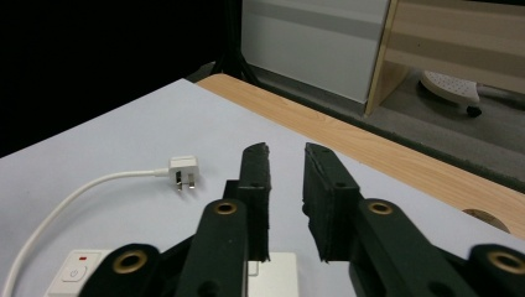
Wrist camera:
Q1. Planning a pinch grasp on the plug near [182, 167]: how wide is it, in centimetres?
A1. 3.5cm.

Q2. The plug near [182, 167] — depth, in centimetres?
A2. 31.8cm.

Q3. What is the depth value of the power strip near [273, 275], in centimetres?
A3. 22.7cm.

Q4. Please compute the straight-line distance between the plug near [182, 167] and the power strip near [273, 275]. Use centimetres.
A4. 16.2cm.

